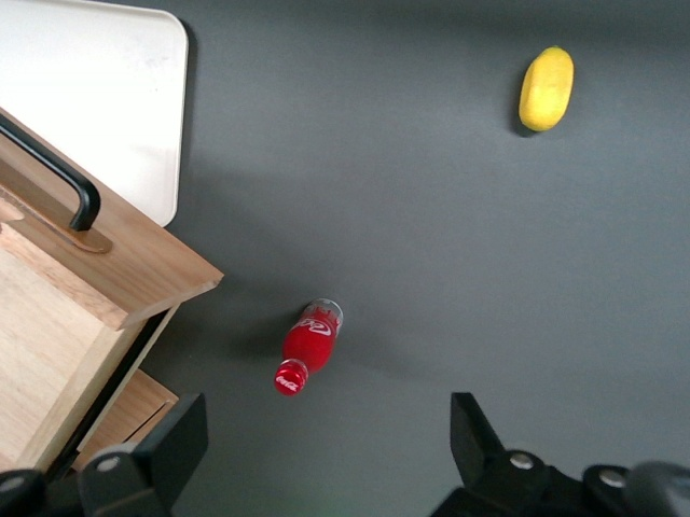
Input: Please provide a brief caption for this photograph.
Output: A robot's gripper is positioned above a grey surface with several objects and a wooden cabinet on it.
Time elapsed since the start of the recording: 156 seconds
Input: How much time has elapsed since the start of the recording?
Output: 156 seconds
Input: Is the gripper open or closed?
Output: The gripper is open, with its two fingers set well apart.
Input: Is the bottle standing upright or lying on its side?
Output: The bottle is lying on its side.
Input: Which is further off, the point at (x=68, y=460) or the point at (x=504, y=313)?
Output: point at (x=504, y=313)
